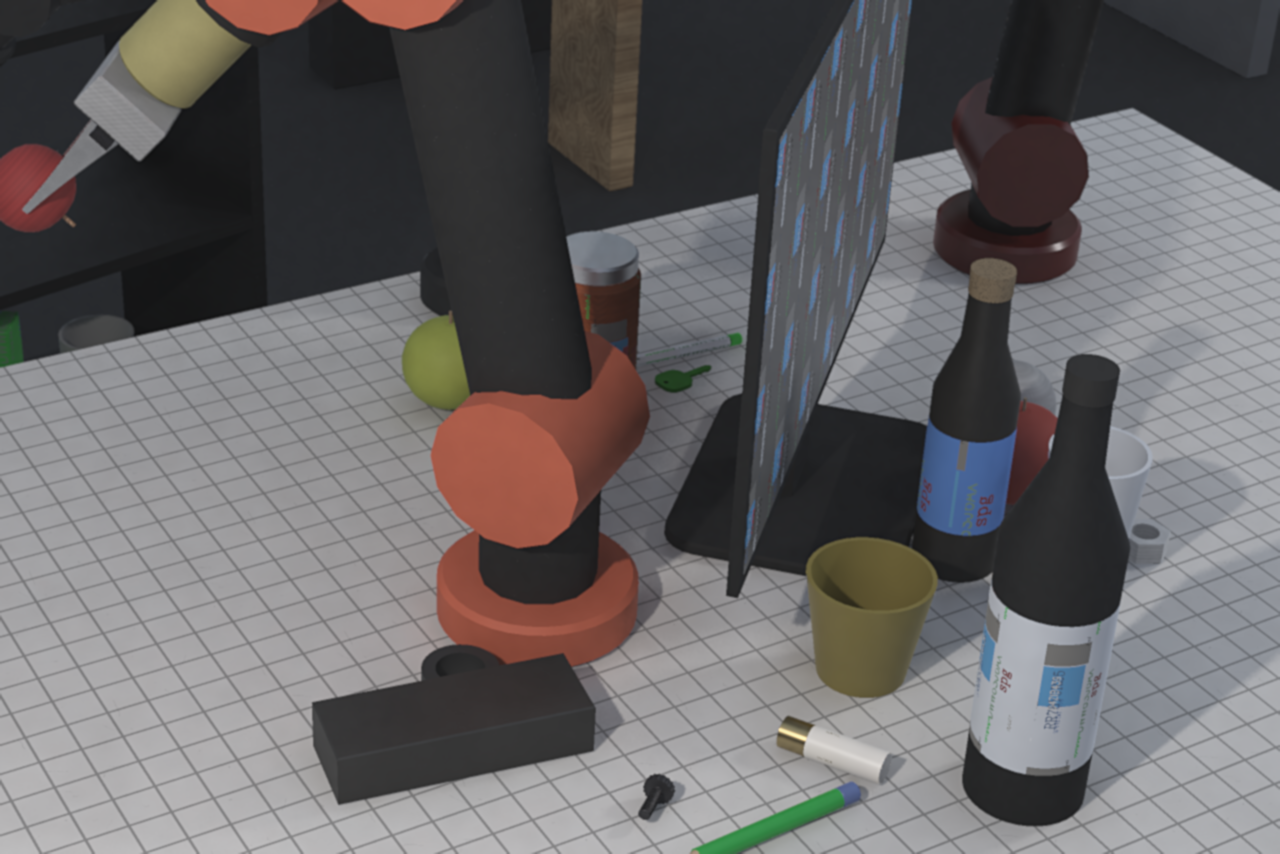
- distance from camera to the battery located at (834, 749), in metres? Digits only.
= 1.51
- Estimate the true distance between the monitor located at (810, 322) and the block located at (452, 727). Use metres. Digits only.
= 0.37
- I'd like the distance from the camera to the block located at (452, 727). Use metres. Digits only.
= 1.48
- Could you estimate how far the monitor located at (810, 322) is from the camera, in metres? Digits only.
= 1.62
- Pixel (1197, 286): how much farther than pixel (779, 485), in metres? Digits only.
= 0.47
- Length of the straight line joining the bottle located at (971, 435) and the battery located at (834, 749), in metres? Digits only.
= 0.25
- Find the distance between the bottle located at (971, 435) and the camera. Use metres. Digits only.
= 1.63
